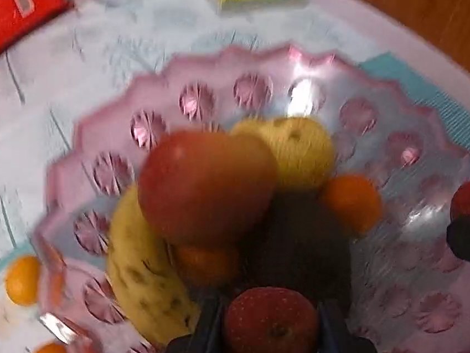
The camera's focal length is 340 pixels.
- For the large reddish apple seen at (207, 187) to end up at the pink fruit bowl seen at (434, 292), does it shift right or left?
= right
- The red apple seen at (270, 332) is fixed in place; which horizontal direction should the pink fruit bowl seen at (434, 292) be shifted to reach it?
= left
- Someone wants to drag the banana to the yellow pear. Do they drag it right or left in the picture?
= right
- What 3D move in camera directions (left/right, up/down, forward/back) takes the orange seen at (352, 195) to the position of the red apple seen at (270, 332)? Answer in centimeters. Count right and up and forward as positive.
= -5.1, -5.0, -10.2
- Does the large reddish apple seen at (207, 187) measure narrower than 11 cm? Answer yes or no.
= yes
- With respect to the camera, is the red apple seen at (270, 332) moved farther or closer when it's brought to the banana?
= farther
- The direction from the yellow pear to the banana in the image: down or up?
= down
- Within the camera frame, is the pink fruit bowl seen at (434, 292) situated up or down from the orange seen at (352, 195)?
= down
